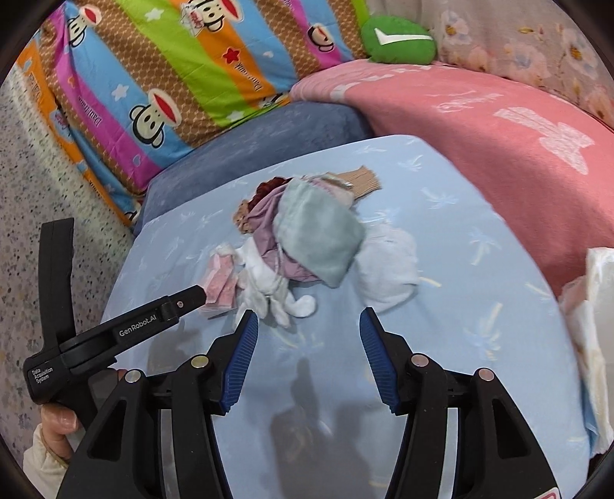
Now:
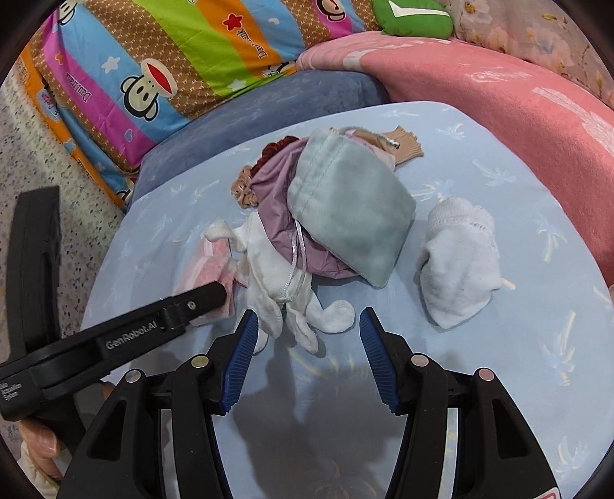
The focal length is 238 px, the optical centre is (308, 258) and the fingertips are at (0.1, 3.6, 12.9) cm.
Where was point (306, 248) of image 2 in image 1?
[284, 262]
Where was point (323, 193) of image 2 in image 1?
[295, 224]
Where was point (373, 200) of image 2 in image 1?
[329, 228]
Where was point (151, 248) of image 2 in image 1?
[167, 264]
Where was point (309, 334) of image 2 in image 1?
[285, 316]
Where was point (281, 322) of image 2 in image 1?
[266, 308]
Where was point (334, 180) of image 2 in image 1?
[303, 215]
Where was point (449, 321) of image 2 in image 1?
[376, 307]
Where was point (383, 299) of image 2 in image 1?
[336, 295]
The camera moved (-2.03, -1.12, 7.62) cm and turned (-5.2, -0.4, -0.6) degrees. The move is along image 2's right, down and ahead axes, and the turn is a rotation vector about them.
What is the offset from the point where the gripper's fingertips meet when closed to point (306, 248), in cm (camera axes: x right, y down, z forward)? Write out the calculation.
Match in image 1: (284, 262)
Lens distortion: small
Without the rotation = (284, 262) rotated by (5.2, 0.4, 0.6) degrees = (286, 240)
Disparity in x = 286 - 306 = -20 px
Pixels from centre = 286 - 308 = -22 px
Depth = (focal length · move right - pixels from centre · move ahead) / disparity = (238 · (-2.03) - (-22) · 7.62) / (-20) = (-483.14 - (-167.64)) / (-20) = -315.5 / (-20) = 15.8 cm
Right of the camera = (x - centre x) · depth / focal length = (306 - 308) · 15.8 / 238 = -0.1 cm
Down from the camera = (y - centre y) · depth / focal length = (248 - 258) · 15.8 / 238 = -0.7 cm
From the fingertips = (right, down, depth) - fingertips = (-0.1, -0.7, 15.8) - (0.1, 3.6, 12.9) = (-0.2, -4.3, 2.9) cm
Between the fingers? no
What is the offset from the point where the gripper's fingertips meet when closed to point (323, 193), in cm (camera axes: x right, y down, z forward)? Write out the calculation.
Match in image 1: (295, 224)
Lens distortion: small
Without the rotation = (295, 224) rotated by (5.2, 0.4, 0.6) degrees = (297, 201)
Disparity in x = 297 - 323 = -26 px
Pixels from centre = 297 - 308 = -11 px
Depth = (focal length · move right - pixels from centre · move ahead) / disparity = (238 · (-2.03) - (-11) · 7.62) / (-26) = (-483.14 - (-83.82)) / (-26) = -399.32 / (-26) = 15.4 cm
Right of the camera = (x - centre x) · depth / focal length = (323 - 308) · 15.4 / 238 = 1.0 cm
Down from the camera = (y - centre y) · depth / focal length = (193 - 258) · 15.4 / 238 = -4.2 cm
From the fingertips = (right, down, depth) - fingertips = (1.0, -4.2, 15.4) - (0.1, 3.6, 12.9) = (0.9, -7.8, 2.5) cm
Between the fingers? no
